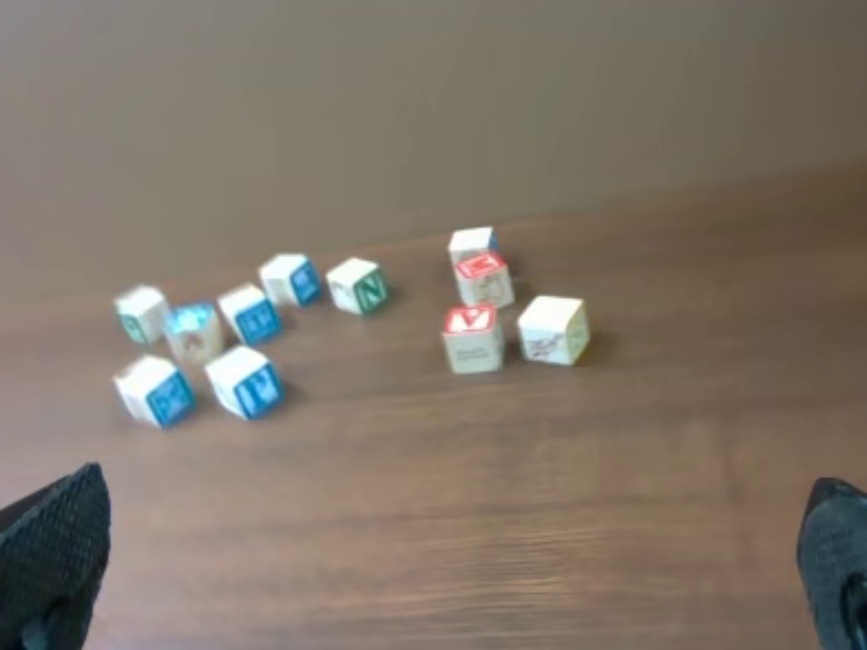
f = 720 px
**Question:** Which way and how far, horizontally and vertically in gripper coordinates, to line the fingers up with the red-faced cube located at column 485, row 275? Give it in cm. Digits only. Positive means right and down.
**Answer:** 1.8, 14.9

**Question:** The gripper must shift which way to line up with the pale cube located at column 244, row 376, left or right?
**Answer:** left

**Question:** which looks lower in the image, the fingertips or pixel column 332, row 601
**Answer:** pixel column 332, row 601

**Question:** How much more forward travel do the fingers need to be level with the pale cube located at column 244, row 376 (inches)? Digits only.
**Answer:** 11.8

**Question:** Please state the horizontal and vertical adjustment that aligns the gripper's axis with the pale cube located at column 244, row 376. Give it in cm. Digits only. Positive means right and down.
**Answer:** -13.3, 18.5

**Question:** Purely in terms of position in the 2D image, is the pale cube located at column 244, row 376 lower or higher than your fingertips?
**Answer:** higher

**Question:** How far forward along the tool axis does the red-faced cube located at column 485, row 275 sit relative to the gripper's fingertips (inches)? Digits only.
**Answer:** 14.5

